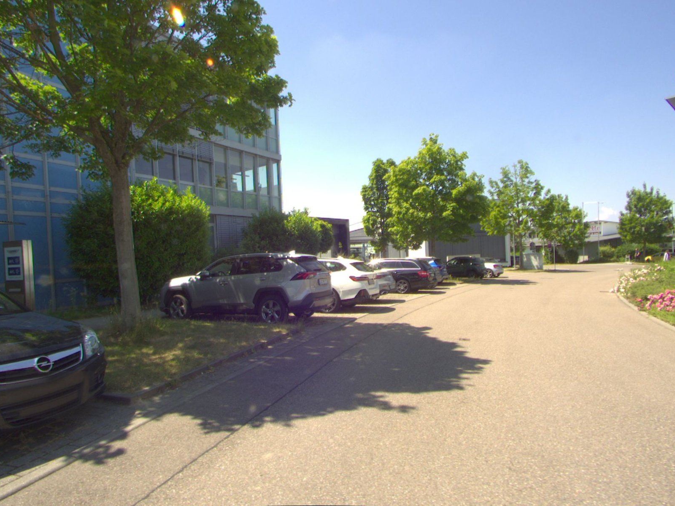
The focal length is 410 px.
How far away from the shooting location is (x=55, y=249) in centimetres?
1407

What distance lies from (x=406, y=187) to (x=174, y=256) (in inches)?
622

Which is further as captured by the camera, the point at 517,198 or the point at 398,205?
the point at 517,198

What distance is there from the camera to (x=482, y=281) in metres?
27.2

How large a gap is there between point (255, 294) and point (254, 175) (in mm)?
19856

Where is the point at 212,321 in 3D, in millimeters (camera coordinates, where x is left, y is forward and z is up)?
(3146, 10224, -1671)

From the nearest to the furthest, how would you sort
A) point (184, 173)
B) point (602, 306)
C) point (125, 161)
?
1. point (125, 161)
2. point (602, 306)
3. point (184, 173)

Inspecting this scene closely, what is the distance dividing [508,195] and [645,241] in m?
28.2

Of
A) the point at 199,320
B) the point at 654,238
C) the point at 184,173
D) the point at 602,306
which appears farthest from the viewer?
the point at 654,238

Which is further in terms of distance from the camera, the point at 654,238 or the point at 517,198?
the point at 654,238

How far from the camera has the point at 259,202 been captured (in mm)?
24613

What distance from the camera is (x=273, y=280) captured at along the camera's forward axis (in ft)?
30.4

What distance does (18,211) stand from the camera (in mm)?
13008

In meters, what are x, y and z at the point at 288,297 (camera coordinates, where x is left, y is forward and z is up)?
(1.09, 9.09, -0.96)

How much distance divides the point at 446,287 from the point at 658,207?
4829cm

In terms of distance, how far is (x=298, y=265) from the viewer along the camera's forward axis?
9.34m

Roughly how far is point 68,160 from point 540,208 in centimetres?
3634

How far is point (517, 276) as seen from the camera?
105ft

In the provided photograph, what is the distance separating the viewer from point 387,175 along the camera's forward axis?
27.3m

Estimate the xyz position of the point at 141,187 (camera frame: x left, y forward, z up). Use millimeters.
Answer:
(6899, 14207, 2215)

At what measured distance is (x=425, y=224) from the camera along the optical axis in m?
25.0

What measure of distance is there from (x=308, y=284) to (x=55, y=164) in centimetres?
1129

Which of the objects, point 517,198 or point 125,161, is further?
point 517,198
